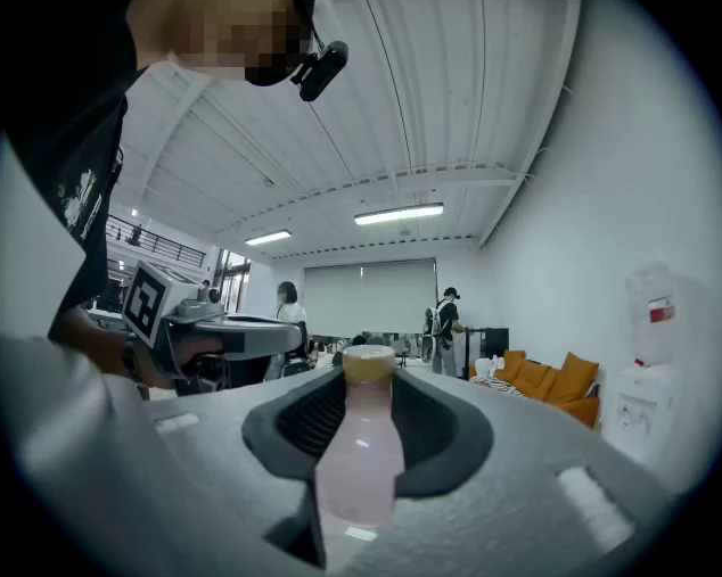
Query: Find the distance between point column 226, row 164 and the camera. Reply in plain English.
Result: It's roughly 1.70 meters from the lens.
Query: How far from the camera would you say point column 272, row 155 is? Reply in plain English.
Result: Somewhere near 1.70 meters.
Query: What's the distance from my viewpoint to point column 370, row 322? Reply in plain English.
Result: Somewhere near 4.38 meters.
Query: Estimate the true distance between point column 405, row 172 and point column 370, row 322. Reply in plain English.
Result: They're about 3.42 meters apart.
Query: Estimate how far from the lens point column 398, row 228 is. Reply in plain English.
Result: That's 3.46 meters.
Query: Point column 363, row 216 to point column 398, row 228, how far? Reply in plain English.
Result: Roughly 1.30 meters in a straight line.
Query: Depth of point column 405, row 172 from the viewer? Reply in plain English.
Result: Looks like 1.99 meters.
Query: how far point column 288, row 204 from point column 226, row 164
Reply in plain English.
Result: That's roughly 1.20 meters.
